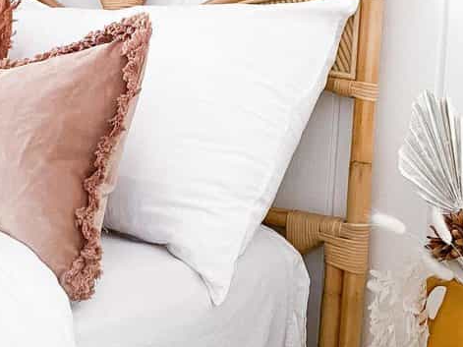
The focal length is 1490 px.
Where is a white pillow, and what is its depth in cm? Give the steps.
Pixel: (207, 116)
Endpoints: (169, 249), (240, 4)
Apparent size = √((240 − 169)² + (249 − 4)²) = 255 px
True size ≈ 35.7 cm
Depth = focal length × true size ÷ apparent size = 1490 × 35.7 ÷ 255 = 208.6 cm
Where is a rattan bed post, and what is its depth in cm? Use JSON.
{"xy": [361, 148], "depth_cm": 218.5}
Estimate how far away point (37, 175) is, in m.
1.806
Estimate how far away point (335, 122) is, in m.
2.258
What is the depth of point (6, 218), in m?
1.793
